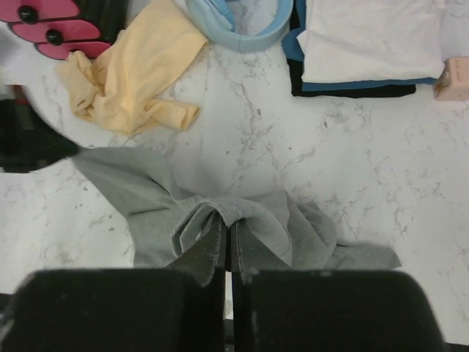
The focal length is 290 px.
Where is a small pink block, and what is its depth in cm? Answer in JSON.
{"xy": [451, 86], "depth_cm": 46.7}
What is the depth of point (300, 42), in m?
0.529
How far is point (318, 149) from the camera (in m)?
0.531
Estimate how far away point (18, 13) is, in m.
0.489
